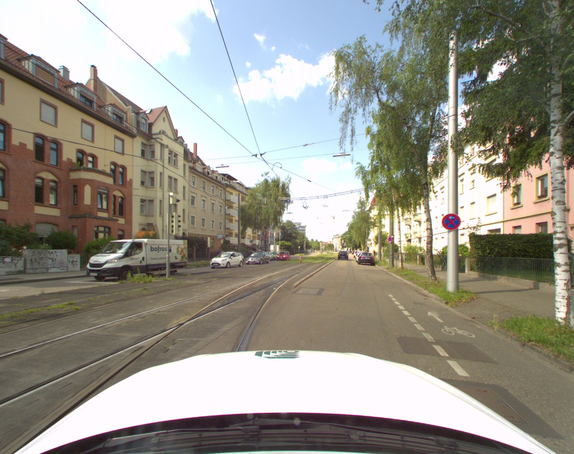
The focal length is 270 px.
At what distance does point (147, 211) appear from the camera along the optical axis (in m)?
32.8

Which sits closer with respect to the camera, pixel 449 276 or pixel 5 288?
pixel 5 288

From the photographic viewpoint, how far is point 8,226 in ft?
58.5

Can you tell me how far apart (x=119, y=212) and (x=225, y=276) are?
22.0 m

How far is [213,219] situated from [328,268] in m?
32.2

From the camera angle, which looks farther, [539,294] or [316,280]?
[316,280]

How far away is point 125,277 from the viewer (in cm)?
1157

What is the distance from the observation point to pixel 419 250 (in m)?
48.7

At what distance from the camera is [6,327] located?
487cm

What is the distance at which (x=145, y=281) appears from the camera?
11.8 metres

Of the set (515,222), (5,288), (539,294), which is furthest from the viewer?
(515,222)

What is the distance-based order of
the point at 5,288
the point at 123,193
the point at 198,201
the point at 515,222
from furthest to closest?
the point at 198,201 > the point at 123,193 > the point at 515,222 > the point at 5,288

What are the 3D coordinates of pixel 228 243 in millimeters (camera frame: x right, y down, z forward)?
(-11935, 3452, 53833)

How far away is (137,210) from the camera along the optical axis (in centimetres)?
3128

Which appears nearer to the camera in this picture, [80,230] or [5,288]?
[5,288]

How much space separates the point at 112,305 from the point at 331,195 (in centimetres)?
2243

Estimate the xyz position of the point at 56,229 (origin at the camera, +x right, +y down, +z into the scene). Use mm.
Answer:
(-19893, 225, 22365)

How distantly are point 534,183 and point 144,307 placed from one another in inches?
1026

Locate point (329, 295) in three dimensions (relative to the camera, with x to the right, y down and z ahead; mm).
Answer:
(1441, 2331, 9242)

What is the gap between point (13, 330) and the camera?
464 centimetres

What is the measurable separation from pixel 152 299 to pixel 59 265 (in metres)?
13.6

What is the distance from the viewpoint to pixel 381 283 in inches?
509

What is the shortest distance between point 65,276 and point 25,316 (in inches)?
456
